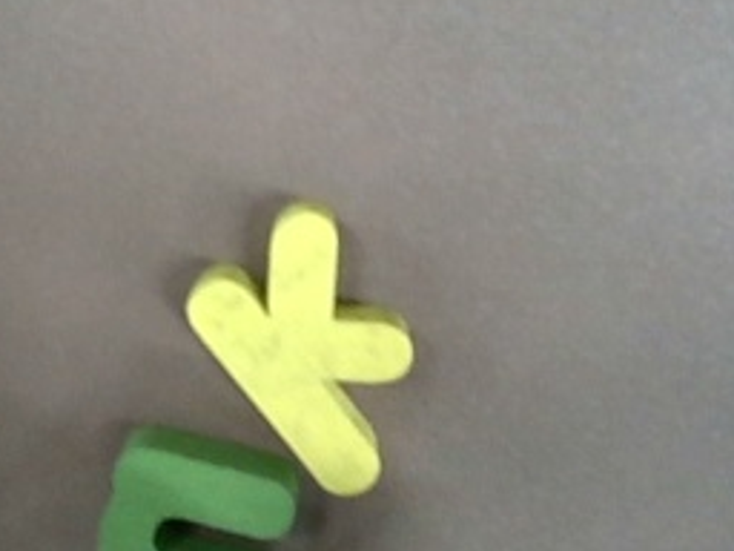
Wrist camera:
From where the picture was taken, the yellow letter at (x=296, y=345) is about 14.0cm away.
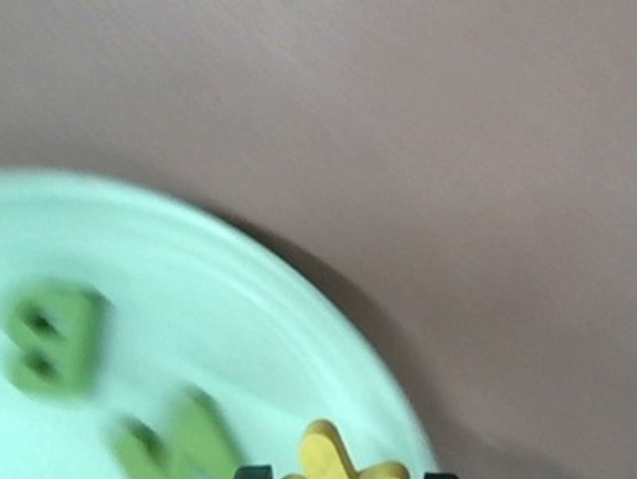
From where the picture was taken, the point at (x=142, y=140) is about 21.3cm away.
